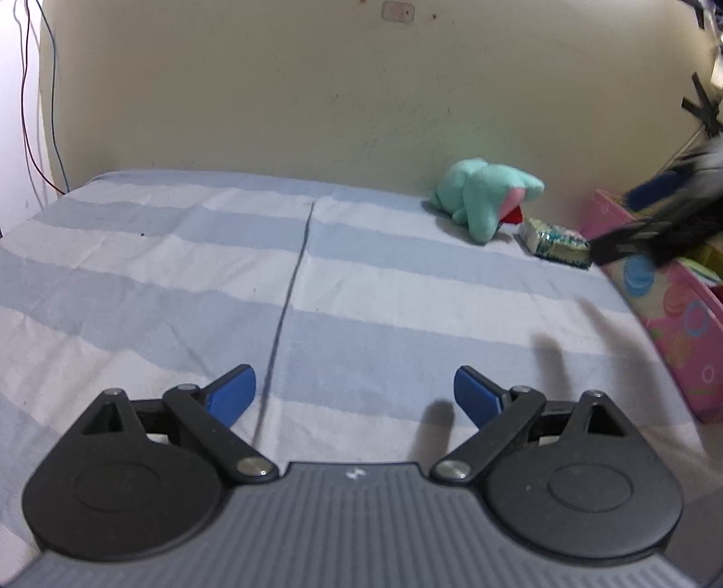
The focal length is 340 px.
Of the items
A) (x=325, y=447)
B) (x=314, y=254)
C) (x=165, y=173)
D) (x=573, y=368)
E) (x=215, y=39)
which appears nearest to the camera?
(x=325, y=447)

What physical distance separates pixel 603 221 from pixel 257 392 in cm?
39.0

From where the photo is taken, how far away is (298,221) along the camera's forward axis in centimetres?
29.4

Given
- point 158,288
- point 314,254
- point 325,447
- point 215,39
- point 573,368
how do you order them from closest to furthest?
point 325,447
point 573,368
point 158,288
point 314,254
point 215,39

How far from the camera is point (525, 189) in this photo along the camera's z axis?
27.8 centimetres

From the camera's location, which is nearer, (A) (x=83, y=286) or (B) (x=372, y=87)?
(A) (x=83, y=286)

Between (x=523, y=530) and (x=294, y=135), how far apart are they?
1.319 ft

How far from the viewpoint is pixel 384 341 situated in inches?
7.31

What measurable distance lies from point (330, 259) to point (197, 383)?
0.13m

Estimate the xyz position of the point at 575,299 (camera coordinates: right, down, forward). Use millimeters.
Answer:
(189, 7, 239)

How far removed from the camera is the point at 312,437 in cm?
13.5

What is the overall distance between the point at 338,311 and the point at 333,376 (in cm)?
4.9

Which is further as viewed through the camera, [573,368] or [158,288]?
[158,288]

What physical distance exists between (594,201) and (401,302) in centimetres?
31.3

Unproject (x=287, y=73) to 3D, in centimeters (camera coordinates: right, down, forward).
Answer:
(-7.2, -24.3, 31.7)

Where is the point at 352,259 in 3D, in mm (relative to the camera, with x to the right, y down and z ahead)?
(1, -23, 250)

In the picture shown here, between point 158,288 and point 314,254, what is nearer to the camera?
point 158,288

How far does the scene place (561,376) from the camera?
0.17 meters

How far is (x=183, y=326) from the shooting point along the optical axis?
17.6cm

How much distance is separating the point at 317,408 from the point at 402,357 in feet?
0.18

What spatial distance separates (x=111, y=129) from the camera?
358 millimetres

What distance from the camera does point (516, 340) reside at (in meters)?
0.19

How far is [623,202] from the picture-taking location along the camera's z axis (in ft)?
1.08
